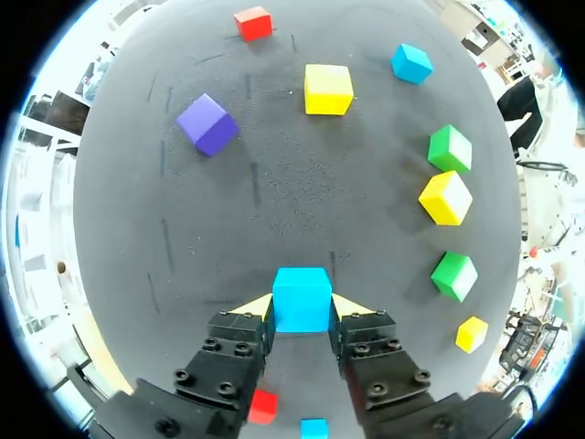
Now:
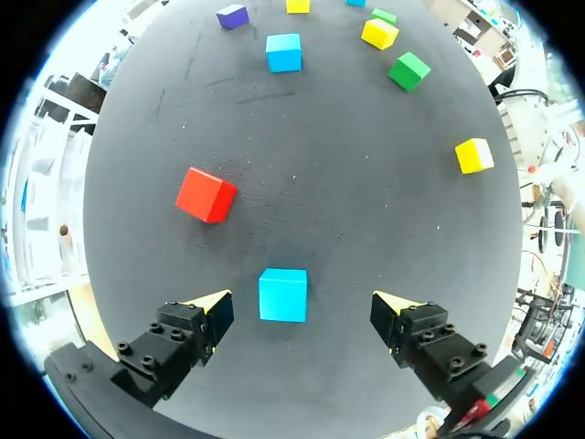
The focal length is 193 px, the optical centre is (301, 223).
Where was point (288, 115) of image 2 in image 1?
[317, 355]
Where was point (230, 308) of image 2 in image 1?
on the gripper
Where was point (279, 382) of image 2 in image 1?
out of view
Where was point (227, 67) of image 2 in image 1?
[228, 275]
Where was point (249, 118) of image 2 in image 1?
[278, 356]
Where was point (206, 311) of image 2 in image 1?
on the gripper
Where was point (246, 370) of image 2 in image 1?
out of view
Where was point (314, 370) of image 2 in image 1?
out of view
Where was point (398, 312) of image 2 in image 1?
on the gripper
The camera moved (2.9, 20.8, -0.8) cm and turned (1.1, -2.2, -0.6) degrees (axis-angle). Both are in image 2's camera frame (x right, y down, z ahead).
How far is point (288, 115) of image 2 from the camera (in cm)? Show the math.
Match in image 1: (317, 355)
Lens distortion: too large to triangulate
Depth: about 14.4 cm
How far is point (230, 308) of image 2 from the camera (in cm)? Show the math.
Match in image 1: it moves with the camera, so can't triangulate
Depth: about 10.2 cm
